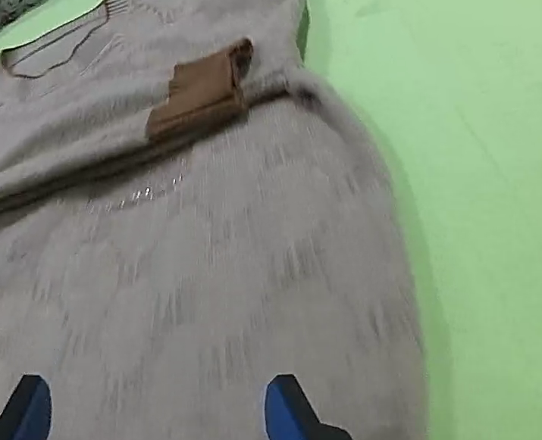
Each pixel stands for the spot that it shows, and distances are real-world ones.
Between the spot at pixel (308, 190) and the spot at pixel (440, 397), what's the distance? 10.5cm
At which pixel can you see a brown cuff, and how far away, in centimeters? (199, 99), 28.2cm
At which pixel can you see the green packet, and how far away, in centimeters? no green packet in view
